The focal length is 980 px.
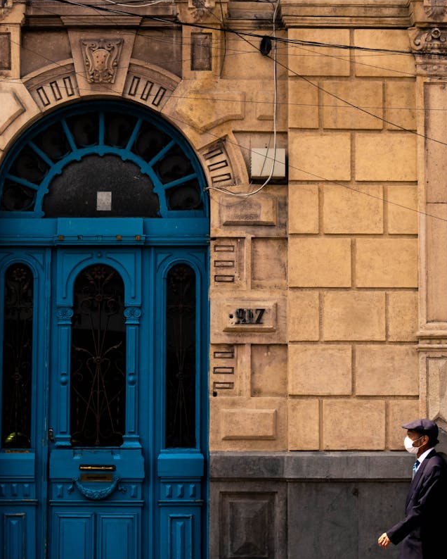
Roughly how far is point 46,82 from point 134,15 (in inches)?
42.9

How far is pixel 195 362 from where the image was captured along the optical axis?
9743 mm

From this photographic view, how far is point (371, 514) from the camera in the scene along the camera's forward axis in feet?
30.4

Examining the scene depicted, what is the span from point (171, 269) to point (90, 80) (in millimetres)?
2029

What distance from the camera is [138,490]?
377 inches

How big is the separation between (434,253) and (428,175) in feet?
2.50

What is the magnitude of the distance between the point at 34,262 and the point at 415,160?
154 inches

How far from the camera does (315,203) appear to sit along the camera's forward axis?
9.46 metres

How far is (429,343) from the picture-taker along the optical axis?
9.37 meters

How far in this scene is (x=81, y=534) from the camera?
956 cm

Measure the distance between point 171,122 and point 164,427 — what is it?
3.02 meters

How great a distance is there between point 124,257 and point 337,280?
2140 mm

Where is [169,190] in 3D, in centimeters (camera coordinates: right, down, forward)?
(-55, -91, 993)

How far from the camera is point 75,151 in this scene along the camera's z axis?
9893 mm

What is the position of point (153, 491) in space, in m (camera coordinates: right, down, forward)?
(-0.69, 2.09, 9.61)

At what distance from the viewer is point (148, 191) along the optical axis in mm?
9914

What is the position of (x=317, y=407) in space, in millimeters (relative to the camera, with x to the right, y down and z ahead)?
(898, 1228, 9346)

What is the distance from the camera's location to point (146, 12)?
9.57 metres
